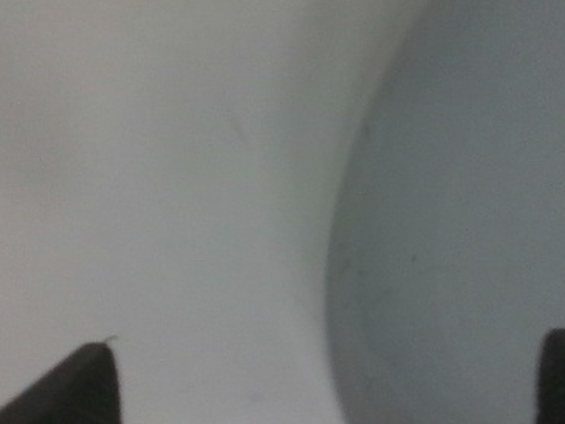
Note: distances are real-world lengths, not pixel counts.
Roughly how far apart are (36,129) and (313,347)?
84 mm

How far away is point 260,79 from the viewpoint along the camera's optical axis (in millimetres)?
157

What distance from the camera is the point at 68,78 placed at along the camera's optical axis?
14.8 centimetres

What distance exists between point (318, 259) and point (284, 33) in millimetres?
55

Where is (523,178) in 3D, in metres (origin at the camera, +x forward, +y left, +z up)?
(0.177, -0.062, 0.009)

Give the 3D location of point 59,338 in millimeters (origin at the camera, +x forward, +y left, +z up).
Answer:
(165, 51, -29)

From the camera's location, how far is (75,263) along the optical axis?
0.160 m

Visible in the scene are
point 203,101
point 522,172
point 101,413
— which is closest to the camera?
point 101,413

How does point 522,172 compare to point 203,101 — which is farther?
point 522,172

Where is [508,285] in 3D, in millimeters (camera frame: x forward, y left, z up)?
(185, -60, -20)

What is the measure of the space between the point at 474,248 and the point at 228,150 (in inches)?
2.72

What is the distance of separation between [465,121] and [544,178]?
2.8 centimetres

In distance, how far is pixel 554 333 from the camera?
0.368 ft

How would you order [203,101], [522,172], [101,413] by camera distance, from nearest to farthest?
[101,413]
[203,101]
[522,172]

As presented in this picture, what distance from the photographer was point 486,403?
0.193m

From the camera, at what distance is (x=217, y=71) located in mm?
154

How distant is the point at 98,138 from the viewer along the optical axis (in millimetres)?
153

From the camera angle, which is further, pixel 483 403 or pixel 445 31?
pixel 483 403

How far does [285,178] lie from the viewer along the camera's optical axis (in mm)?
165

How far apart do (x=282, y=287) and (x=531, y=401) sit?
0.271 ft

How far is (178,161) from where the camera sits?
6.24 inches

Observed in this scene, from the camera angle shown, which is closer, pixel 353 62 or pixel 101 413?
pixel 101 413

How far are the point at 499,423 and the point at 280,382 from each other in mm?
65
